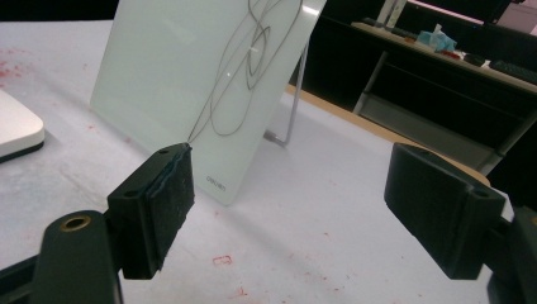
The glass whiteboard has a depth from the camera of 10.0 inches.
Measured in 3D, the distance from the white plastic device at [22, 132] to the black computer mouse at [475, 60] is 58.7 inches.
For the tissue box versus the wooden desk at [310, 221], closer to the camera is the wooden desk.
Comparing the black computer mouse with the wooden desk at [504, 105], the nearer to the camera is the black computer mouse.
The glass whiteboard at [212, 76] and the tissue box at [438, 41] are 51.5 inches apart.
